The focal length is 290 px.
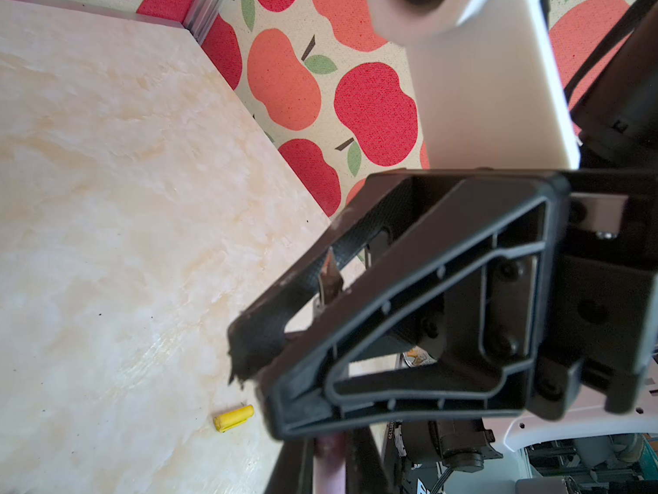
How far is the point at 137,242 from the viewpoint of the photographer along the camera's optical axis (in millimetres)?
311

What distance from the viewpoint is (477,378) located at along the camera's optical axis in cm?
8.7

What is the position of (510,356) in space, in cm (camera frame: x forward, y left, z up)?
(8.6, -5.3, -3.0)

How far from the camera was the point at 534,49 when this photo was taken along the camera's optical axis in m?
0.081

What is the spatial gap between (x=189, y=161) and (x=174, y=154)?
0.067 ft

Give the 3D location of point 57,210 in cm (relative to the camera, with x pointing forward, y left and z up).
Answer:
(27.1, 25.2, 3.2)

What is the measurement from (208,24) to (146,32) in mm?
172

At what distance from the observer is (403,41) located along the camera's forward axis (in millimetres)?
93

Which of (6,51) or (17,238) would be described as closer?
(17,238)

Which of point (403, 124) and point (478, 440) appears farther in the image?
point (403, 124)

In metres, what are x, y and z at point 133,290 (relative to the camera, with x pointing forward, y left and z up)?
(0.288, 0.192, -0.039)

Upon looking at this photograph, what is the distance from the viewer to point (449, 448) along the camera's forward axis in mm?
386

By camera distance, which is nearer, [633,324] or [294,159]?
[633,324]

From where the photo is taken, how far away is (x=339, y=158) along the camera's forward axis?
0.632 meters

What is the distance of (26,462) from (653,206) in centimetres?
33.9

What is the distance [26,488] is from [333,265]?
10.44 inches

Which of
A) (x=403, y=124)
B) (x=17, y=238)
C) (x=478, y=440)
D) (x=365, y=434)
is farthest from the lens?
(x=403, y=124)

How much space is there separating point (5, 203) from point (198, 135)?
250 millimetres

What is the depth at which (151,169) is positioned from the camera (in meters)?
0.363

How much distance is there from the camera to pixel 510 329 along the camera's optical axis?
0.280 feet

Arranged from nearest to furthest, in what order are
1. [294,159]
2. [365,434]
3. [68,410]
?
[365,434] → [68,410] → [294,159]

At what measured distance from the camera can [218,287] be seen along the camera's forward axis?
1.175ft

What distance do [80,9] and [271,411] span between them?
58.0 cm
